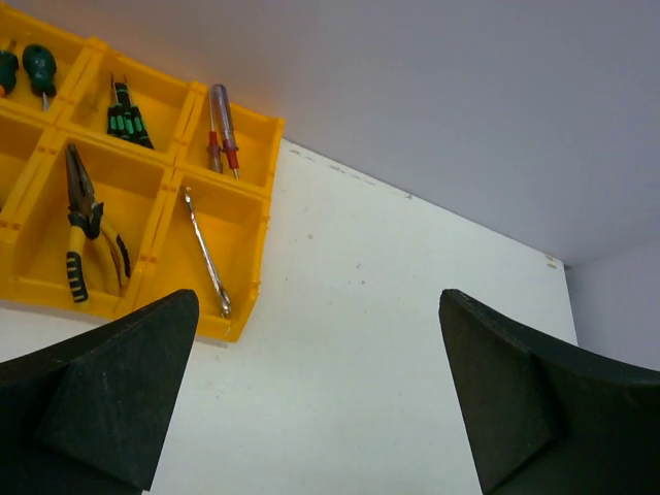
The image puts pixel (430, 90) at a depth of 55 centimetres.
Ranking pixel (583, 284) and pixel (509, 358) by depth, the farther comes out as pixel (583, 284).
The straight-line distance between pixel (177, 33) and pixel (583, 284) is 94 centimetres.
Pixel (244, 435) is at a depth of 46 centimetres.
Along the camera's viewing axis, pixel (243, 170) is 60 centimetres out.
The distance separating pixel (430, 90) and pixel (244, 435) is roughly 50 centimetres.
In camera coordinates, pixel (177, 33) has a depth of 51 centimetres.
